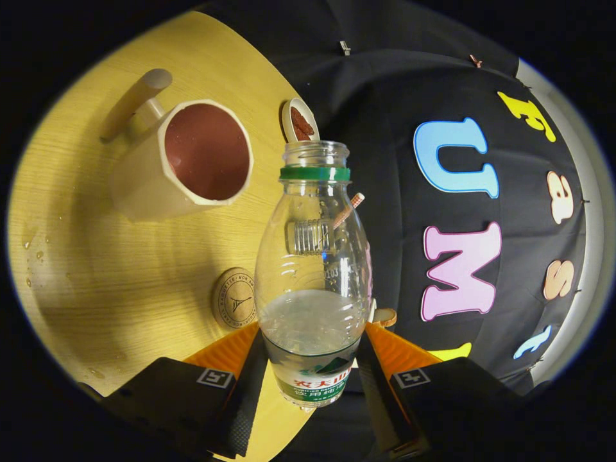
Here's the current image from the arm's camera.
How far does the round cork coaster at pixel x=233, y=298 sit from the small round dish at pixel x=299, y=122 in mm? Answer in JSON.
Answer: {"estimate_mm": 541}
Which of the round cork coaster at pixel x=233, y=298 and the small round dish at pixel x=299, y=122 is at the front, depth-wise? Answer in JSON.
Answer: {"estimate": "round cork coaster"}
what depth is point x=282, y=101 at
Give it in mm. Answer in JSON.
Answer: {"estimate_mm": 484}
